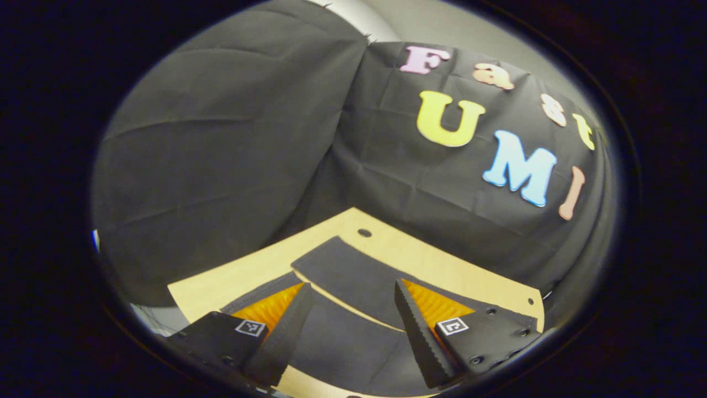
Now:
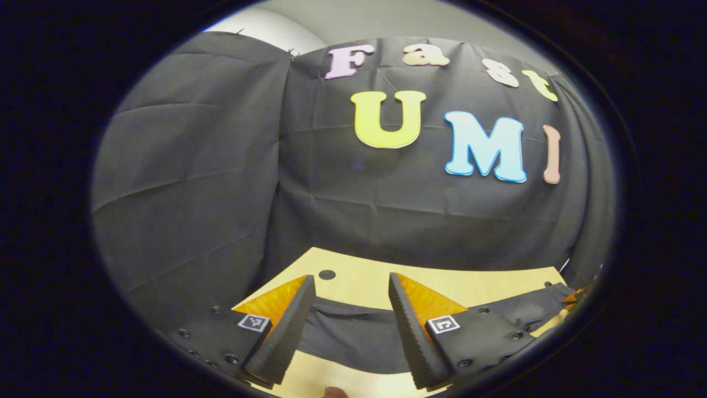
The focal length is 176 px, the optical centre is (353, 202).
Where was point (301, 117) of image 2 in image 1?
[370, 95]
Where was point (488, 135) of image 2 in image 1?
[526, 159]
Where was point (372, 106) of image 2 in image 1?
[437, 105]
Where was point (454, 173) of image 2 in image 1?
[489, 181]
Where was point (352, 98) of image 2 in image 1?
[421, 94]
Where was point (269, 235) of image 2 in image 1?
[307, 192]
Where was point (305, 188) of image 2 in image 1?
[356, 157]
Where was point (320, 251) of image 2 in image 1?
[358, 213]
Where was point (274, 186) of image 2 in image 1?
[327, 147]
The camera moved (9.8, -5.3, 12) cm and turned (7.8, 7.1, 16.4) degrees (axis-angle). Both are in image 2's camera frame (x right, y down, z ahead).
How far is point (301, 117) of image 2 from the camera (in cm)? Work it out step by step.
Same point in image 1: (370, 95)
Lens distortion: too large to triangulate
Depth by eye ≈ 96.0 cm
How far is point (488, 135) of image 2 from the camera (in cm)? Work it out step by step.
Same point in image 1: (526, 159)
Lens distortion: too large to triangulate
Depth by eye ≈ 55.2 cm
